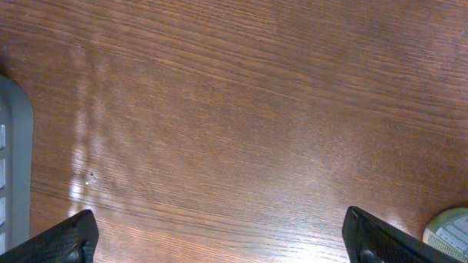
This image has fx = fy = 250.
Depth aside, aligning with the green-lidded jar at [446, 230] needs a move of 8.6 inches to the right and 4.6 inches down.
